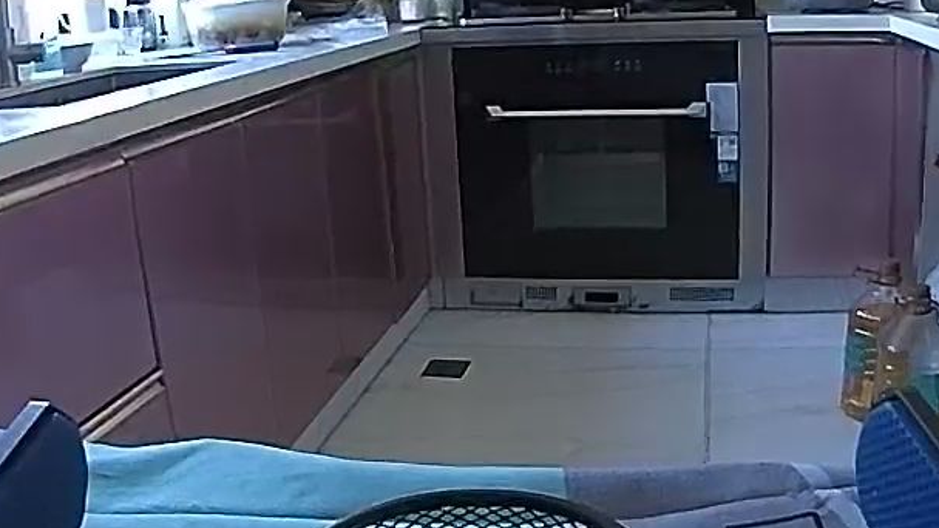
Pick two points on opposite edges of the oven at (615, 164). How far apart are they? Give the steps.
Real span ≈ 90.6 cm
Edge pixels: (428, 164), (765, 164)
Span in pixels = 765 - 428 = 337 px
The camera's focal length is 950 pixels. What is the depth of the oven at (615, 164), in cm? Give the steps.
Depth = focal length × real span / span in pixels = 950 × 90.6 / 337 = 255.4 cm
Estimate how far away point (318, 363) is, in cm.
188.4
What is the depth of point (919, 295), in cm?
165.0
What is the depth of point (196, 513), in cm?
36.9
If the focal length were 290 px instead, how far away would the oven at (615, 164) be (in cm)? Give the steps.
Depth = focal length × real span / span in pixels = 290 × 90.6 / 337 = 78.0 cm
